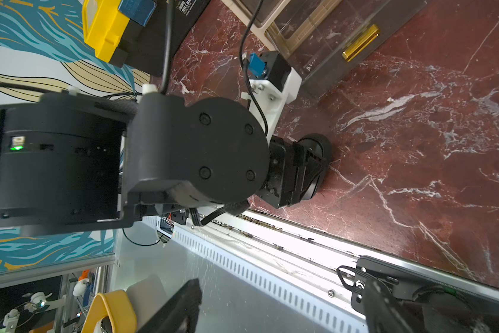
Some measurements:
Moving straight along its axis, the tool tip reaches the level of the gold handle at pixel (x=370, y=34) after 23.7 centimeters.
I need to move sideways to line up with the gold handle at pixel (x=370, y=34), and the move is 11.3 centimeters to the right.
